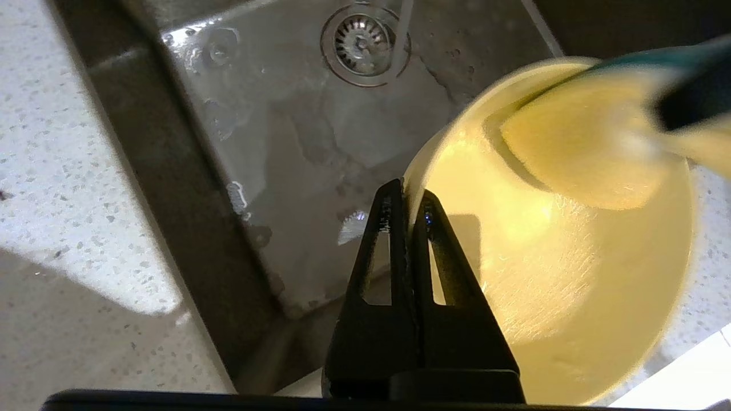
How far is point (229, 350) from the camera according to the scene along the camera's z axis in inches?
9.08

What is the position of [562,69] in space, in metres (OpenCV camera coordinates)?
(0.067, -0.050, 0.124)

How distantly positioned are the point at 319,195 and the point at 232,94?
0.166 m

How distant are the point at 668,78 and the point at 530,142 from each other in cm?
5.2

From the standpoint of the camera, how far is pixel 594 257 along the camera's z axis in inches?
6.51

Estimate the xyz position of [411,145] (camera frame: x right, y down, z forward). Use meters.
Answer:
(0.060, -0.090, 0.473)

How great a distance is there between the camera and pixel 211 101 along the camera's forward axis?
45.0cm

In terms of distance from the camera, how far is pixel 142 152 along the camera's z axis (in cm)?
25.1

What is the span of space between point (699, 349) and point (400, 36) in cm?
44.7

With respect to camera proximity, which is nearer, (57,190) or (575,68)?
(575,68)

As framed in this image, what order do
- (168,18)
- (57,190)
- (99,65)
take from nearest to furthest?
(57,190), (99,65), (168,18)

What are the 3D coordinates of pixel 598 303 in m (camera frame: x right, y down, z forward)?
(0.101, 0.038, 0.158)

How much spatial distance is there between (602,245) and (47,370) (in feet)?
0.931

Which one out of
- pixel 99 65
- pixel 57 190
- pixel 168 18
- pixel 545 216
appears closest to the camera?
pixel 545 216

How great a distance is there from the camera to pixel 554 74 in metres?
0.126

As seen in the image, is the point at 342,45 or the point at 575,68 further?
the point at 342,45

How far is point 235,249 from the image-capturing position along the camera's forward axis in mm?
365

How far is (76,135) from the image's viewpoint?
216 mm

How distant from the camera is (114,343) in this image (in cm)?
20.1

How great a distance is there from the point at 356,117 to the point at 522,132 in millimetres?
339

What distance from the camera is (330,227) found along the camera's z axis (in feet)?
1.458

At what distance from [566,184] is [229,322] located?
0.223m

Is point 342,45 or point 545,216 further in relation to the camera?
point 342,45
